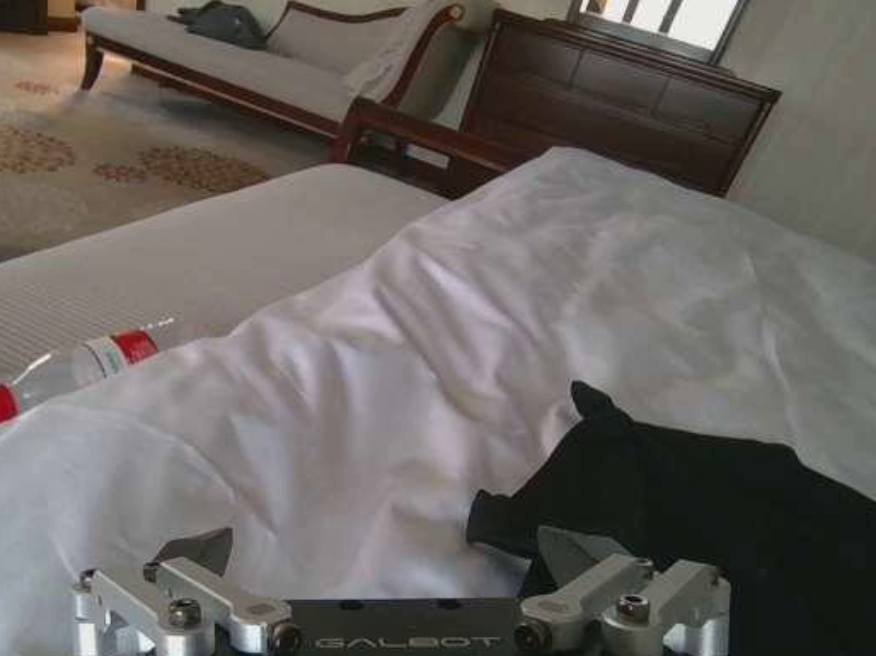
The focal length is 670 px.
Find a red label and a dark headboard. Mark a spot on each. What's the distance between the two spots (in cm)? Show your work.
Red label: pixel (137, 345), depth ≈ 60.8 cm
Dark headboard: pixel (558, 84), depth ≈ 273.3 cm
Gap across the image ≈ 158.9 cm
Depth gap = 273.3 - 60.8 = 212.5 cm
Total distance = sqrt(gap across the image^2 + depth gap^2) = sqrt(158.9^2 + 212.5^2) = 265.3 cm
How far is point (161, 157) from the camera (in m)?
2.714
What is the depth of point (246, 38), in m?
3.320
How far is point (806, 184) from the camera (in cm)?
289.9
